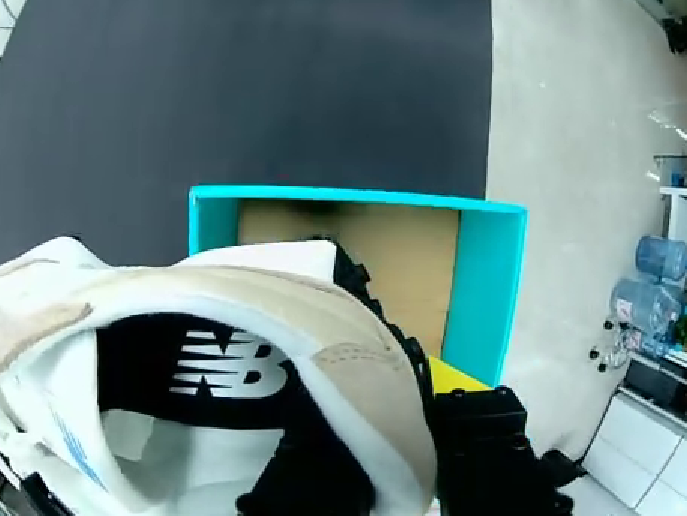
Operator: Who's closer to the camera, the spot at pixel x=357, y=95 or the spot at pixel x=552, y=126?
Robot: The spot at pixel x=357, y=95
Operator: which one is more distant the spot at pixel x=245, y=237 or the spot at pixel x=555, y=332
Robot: The spot at pixel x=555, y=332
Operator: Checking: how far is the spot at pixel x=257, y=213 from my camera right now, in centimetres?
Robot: 36.2 cm
